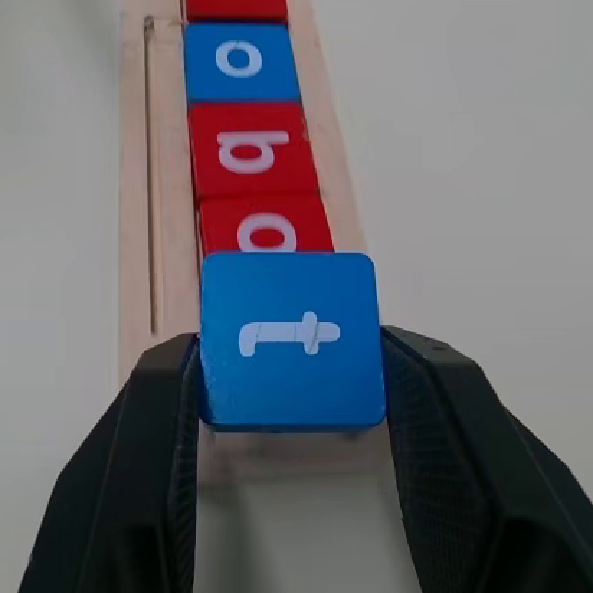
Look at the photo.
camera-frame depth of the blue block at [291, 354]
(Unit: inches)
That's 3.8 in.
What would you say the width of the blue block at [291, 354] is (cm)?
Looks like 3.1 cm.
